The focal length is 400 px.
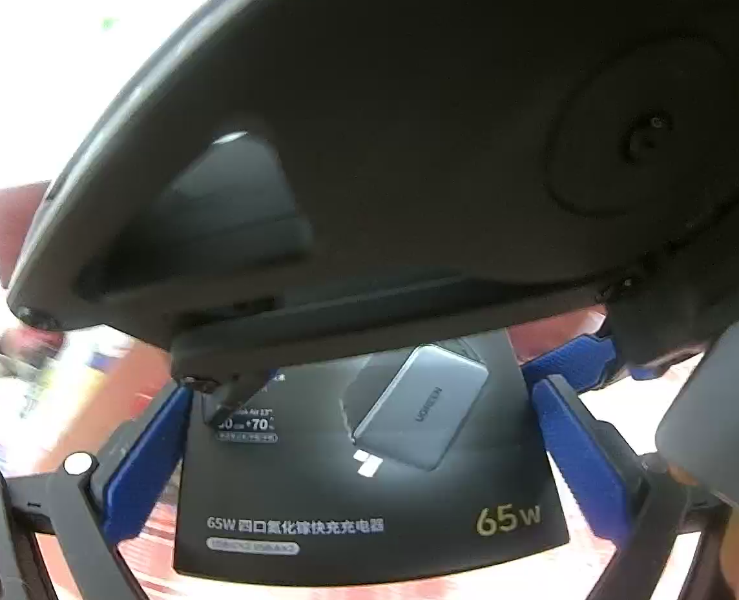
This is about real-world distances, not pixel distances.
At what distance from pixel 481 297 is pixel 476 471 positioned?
59 millimetres

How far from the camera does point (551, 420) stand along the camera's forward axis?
0.096 m

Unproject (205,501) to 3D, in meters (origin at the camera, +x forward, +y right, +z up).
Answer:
(0.083, -0.040, -0.051)

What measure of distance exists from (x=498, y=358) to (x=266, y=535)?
8.3 centimetres

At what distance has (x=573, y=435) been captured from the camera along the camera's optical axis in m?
0.084

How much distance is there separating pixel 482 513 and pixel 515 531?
1.1cm

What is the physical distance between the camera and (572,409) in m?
0.087

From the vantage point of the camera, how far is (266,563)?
0.076 m

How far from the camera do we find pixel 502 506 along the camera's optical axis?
0.289 ft

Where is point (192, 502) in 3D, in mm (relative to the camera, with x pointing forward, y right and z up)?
(83, -43, -51)

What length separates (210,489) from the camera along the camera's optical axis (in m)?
0.085

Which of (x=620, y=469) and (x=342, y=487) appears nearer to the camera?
(x=620, y=469)

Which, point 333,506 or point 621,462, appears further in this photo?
point 333,506

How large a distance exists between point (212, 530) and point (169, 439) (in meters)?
0.025

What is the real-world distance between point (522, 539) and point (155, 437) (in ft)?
0.303

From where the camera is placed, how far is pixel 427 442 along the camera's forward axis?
96 millimetres

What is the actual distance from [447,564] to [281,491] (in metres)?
0.044

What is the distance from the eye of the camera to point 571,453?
0.275ft

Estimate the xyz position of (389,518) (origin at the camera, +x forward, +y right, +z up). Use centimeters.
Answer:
(8.5, 0.5, -5.3)

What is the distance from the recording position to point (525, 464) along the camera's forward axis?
0.315 feet

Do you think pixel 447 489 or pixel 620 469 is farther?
pixel 447 489
